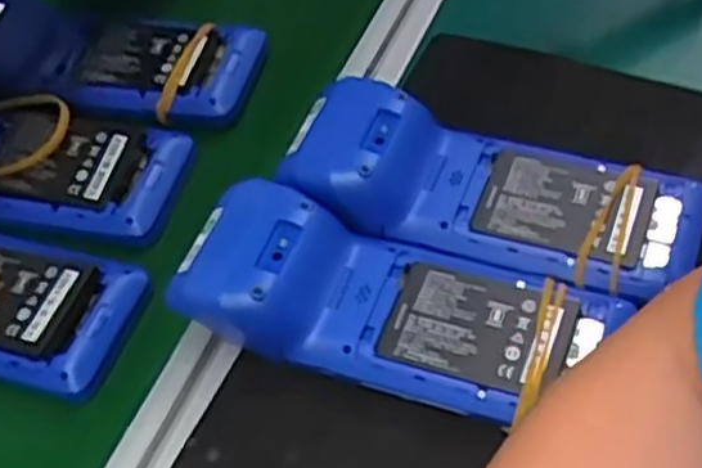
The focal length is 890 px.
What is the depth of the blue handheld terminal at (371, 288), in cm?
44.5
